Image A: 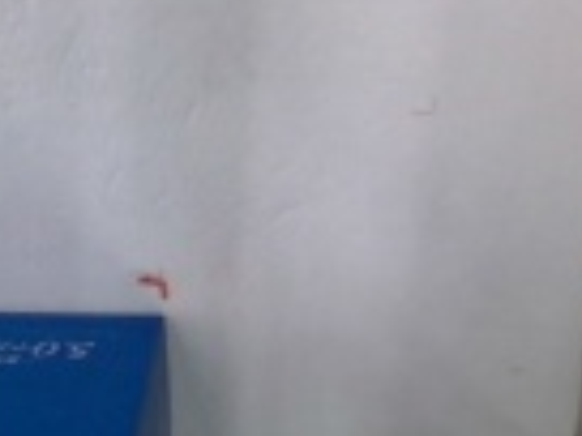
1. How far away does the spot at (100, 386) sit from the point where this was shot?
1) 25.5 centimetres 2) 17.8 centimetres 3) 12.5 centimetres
1
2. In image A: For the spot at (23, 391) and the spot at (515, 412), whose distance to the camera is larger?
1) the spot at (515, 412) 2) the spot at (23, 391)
1
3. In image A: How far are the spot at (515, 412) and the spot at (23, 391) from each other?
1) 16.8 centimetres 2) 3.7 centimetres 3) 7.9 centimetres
1
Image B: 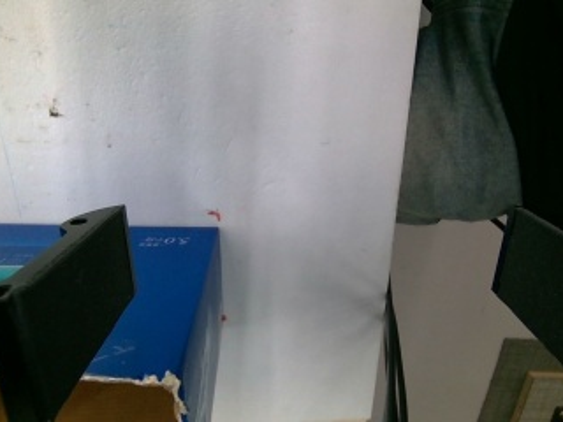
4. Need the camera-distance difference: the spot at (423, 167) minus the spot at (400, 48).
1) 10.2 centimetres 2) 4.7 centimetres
1
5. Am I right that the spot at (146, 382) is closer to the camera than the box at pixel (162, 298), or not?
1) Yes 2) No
1
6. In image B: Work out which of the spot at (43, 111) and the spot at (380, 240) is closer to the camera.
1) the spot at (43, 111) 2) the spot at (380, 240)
1
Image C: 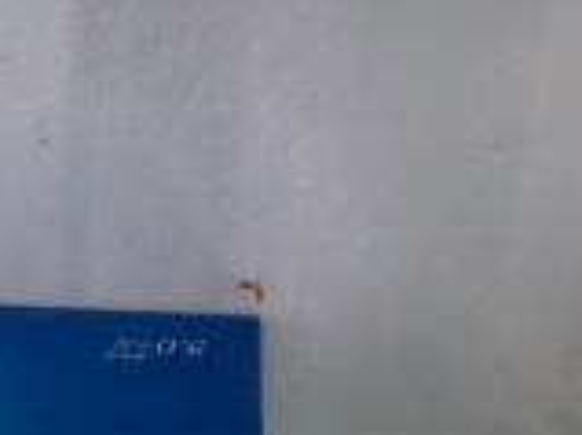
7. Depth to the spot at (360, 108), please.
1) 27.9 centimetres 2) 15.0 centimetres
1
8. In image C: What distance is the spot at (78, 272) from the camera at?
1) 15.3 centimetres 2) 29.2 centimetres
2
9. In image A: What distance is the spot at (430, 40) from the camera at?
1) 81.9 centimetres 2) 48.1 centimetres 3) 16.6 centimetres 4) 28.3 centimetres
4
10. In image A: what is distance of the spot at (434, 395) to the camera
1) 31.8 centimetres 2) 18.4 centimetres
1
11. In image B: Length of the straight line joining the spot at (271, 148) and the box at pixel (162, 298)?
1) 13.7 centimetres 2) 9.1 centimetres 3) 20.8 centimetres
1
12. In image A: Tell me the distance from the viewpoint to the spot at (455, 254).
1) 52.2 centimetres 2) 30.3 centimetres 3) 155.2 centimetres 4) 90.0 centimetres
2
